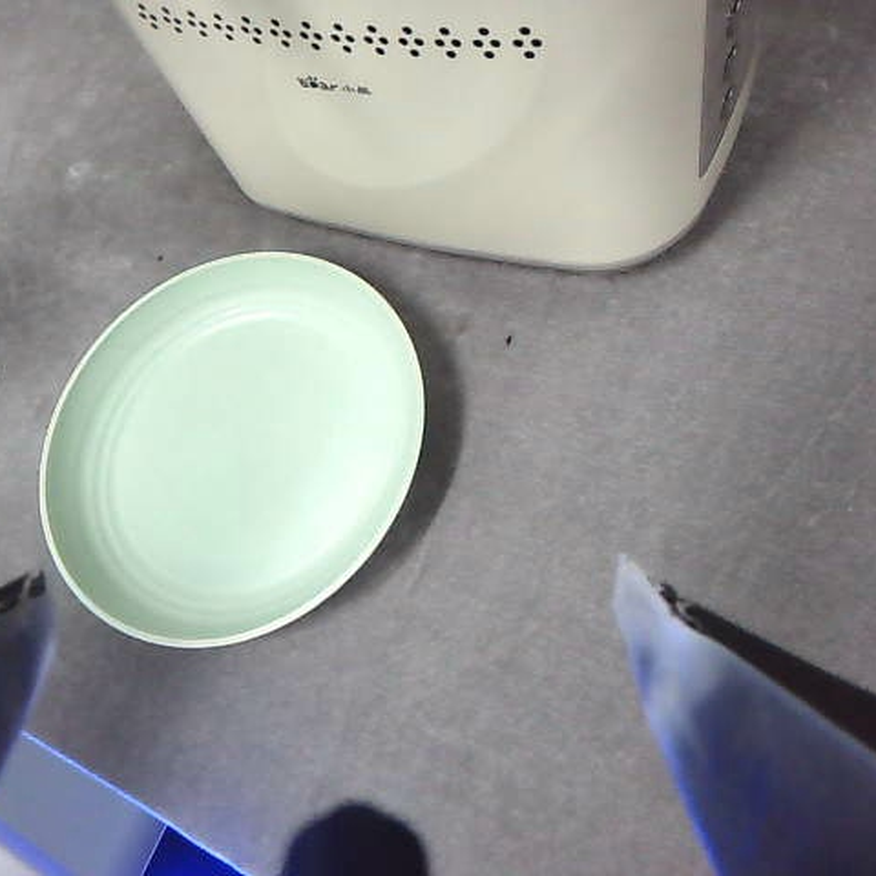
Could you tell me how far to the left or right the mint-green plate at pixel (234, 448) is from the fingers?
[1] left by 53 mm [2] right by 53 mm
1
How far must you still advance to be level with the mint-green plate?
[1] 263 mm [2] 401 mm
1
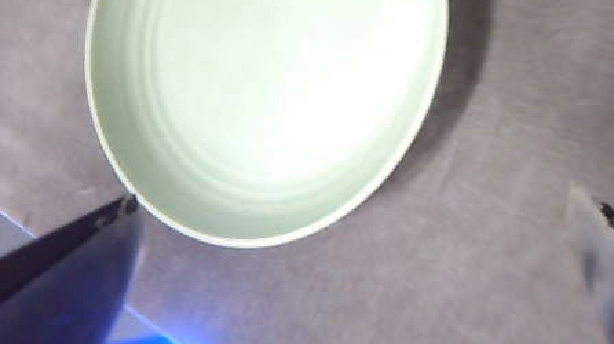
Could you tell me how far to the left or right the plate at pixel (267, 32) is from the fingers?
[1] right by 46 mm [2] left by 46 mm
2
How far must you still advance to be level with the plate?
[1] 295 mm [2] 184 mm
2
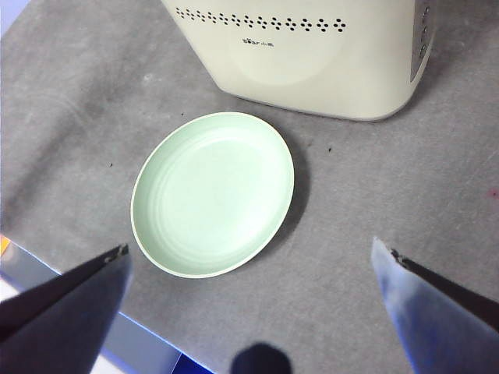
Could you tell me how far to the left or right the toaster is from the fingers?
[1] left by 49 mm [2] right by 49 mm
2
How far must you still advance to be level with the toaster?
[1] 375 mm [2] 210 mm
2
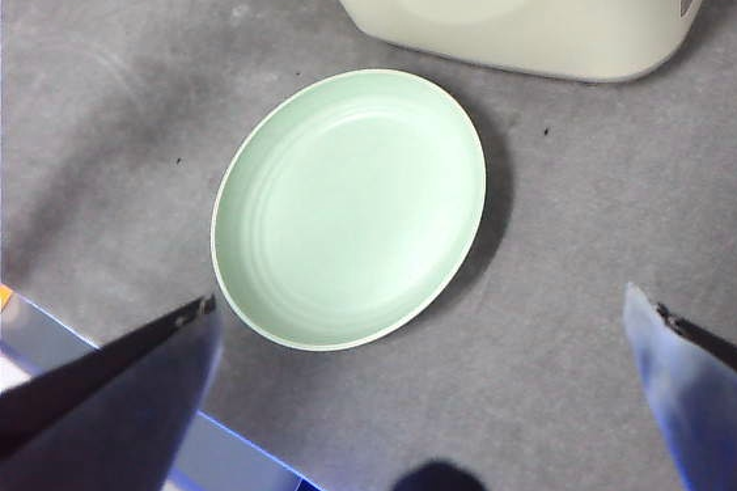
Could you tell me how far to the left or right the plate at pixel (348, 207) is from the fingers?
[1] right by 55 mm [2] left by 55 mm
2
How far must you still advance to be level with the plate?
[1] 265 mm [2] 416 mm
1
